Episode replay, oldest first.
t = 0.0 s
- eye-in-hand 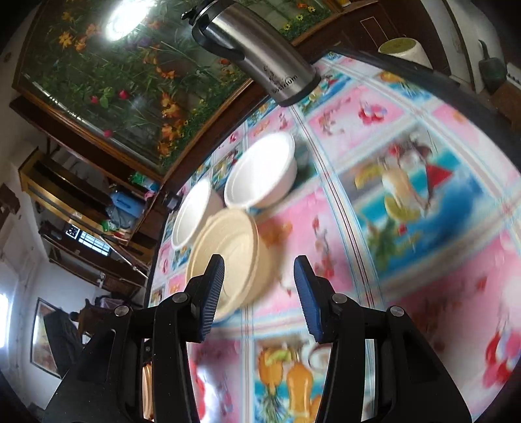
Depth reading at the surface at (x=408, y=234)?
Depth: 130 millimetres.
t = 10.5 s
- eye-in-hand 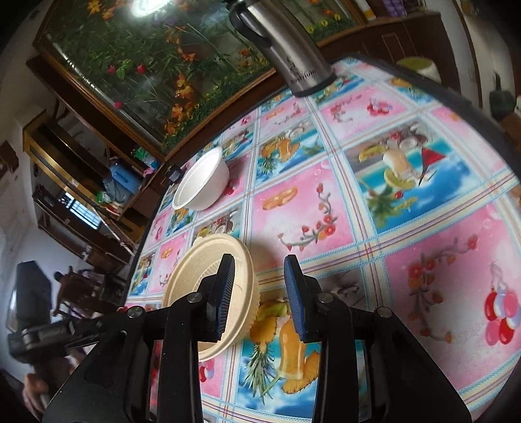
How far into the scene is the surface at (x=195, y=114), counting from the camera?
About 1254 millimetres.
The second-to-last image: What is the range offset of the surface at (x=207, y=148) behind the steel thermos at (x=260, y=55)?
It's 1016 millimetres farther away.
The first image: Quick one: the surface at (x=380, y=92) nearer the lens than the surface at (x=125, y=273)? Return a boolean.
true
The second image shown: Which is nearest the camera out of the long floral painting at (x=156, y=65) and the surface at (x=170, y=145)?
The long floral painting at (x=156, y=65) is the nearer one.
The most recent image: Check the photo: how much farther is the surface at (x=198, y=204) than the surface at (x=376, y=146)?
Around 153 millimetres deeper.
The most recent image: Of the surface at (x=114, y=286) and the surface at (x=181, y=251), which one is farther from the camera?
The surface at (x=114, y=286) is deeper.
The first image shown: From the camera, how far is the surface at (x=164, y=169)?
The depth is 1477 millimetres.
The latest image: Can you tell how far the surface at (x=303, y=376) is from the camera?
About 116 millimetres.
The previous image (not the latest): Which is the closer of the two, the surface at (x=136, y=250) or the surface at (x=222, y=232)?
The closer one is the surface at (x=222, y=232).
